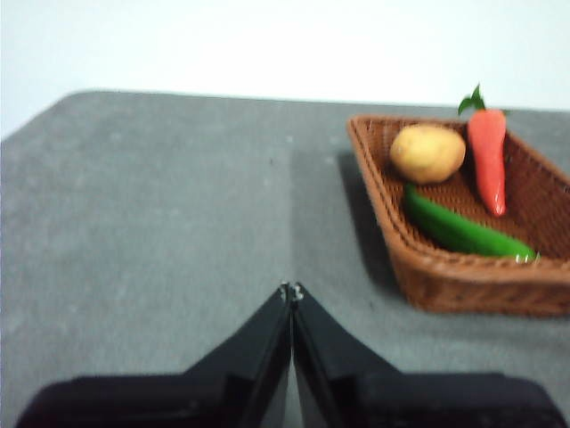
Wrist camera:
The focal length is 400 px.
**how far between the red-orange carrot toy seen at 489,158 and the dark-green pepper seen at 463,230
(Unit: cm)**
14.1

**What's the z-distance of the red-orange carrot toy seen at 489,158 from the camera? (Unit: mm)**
433

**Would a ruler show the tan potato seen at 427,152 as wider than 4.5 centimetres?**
yep

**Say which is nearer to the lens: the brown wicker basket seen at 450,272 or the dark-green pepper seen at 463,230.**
brown wicker basket

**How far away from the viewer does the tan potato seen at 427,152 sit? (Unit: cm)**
42.1

